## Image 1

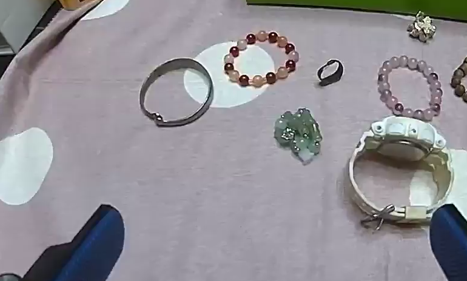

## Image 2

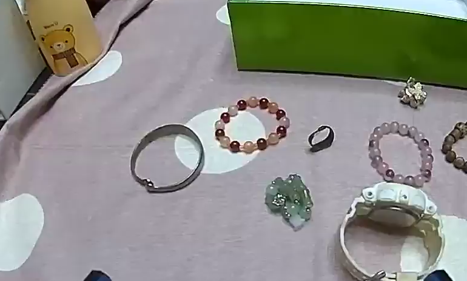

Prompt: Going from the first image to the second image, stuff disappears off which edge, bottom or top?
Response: bottom

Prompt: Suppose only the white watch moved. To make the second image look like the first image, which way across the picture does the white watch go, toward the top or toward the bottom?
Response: toward the top

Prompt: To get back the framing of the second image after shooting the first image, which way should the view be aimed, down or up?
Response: up

